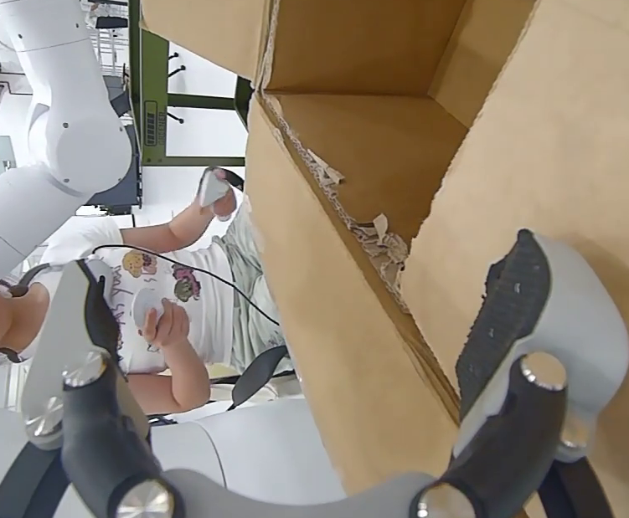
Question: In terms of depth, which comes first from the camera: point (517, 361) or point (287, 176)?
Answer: point (517, 361)

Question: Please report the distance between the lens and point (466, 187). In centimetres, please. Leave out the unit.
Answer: 13.3

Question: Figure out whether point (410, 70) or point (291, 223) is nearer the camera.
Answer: point (291, 223)

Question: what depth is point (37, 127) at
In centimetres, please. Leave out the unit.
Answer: 42.4

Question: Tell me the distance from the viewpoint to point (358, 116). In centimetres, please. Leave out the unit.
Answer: 27.3

